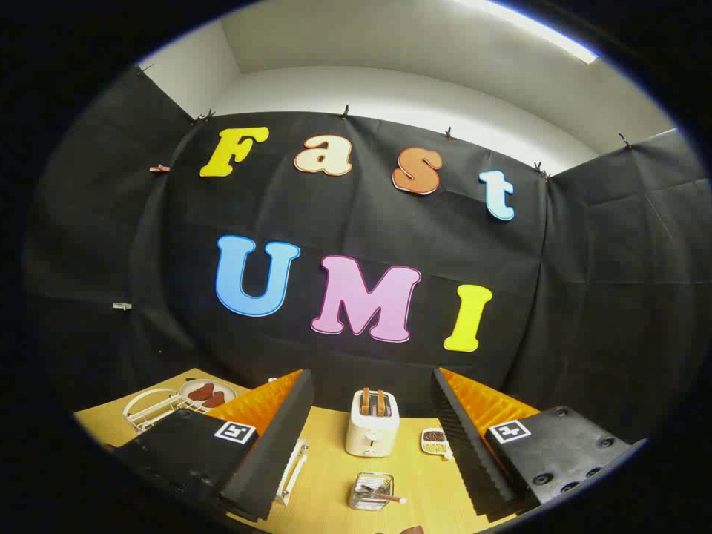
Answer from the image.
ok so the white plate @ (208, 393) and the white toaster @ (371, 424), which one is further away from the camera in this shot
white plate

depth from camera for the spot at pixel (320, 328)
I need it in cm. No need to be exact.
80

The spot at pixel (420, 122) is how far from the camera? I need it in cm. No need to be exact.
92

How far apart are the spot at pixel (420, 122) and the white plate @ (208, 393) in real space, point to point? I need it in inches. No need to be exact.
59

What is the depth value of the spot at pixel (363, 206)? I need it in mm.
849

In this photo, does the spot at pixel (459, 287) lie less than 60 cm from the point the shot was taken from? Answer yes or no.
No

